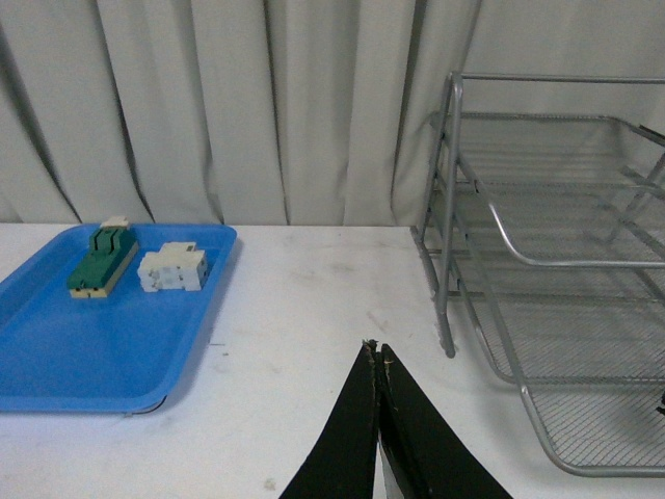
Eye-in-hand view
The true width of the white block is 8.4 centimeters.
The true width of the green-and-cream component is 5.7 centimeters.
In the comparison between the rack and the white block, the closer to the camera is the rack.
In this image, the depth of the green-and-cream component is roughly 55.1 centimeters.
